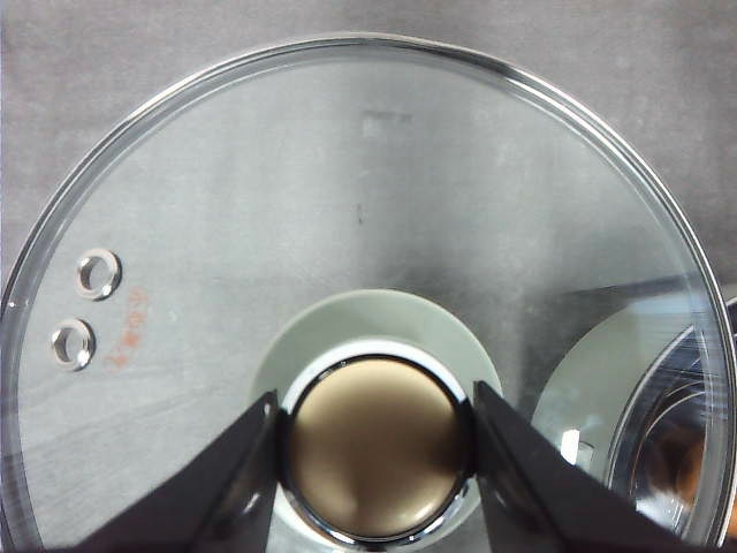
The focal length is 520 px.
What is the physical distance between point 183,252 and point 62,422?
0.139 m

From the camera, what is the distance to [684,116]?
40.7cm

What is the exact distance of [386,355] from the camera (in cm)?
11.5

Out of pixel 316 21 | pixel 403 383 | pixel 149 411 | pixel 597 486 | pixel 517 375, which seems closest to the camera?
pixel 597 486

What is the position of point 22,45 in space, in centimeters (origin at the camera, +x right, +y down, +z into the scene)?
(-29.6, -18.9, 42.8)

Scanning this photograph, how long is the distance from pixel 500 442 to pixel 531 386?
0.316 m

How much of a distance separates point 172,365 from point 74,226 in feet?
0.787

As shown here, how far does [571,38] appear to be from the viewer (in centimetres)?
42.2

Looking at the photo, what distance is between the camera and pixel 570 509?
7.8 centimetres

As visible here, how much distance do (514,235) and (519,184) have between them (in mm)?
39

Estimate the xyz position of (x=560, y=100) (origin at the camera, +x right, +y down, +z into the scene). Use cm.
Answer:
(5.7, -5.7, 17.1)

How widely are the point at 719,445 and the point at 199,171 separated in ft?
1.188

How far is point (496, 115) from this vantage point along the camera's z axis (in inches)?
15.54

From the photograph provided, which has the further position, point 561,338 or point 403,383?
point 561,338

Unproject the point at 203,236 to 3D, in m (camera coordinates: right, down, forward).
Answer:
(-0.138, -0.030, 0.402)

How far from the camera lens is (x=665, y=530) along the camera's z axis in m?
0.074

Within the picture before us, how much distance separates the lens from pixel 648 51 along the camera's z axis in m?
0.418

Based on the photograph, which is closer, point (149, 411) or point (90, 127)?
point (149, 411)

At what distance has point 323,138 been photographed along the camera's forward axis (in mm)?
406

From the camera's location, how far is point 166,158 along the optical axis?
0.388 m

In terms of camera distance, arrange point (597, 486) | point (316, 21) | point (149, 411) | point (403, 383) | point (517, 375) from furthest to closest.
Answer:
point (316, 21) → point (517, 375) → point (149, 411) → point (403, 383) → point (597, 486)

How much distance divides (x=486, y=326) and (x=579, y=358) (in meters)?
0.081

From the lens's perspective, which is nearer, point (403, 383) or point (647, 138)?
point (403, 383)
